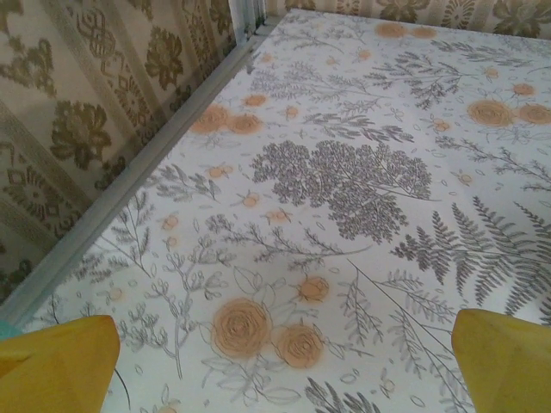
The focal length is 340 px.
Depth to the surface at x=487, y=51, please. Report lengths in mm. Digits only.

385

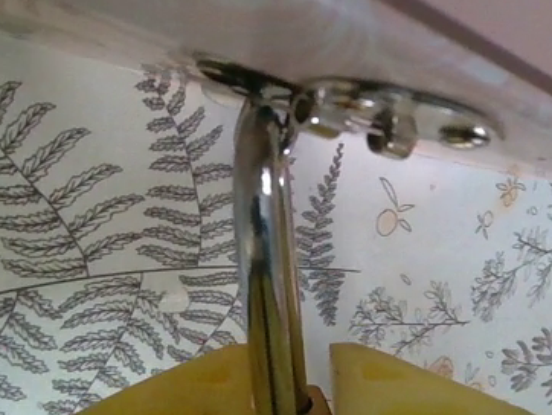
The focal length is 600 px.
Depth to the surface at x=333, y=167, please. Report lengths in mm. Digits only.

153

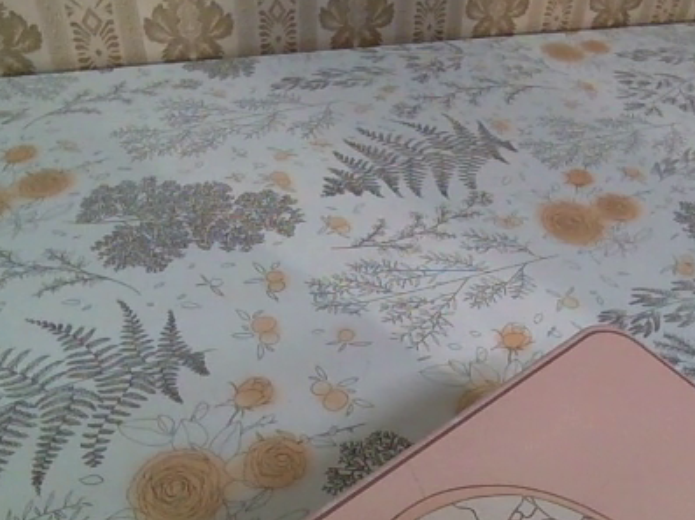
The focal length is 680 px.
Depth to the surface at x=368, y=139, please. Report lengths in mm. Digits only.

503

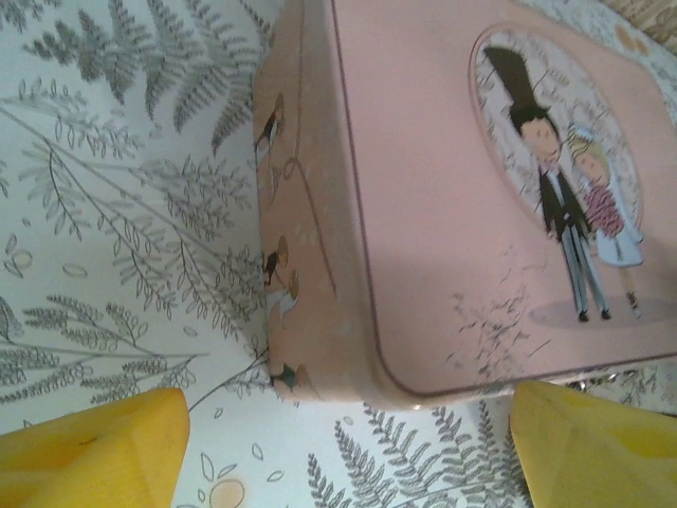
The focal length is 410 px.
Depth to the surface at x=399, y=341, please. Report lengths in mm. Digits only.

109

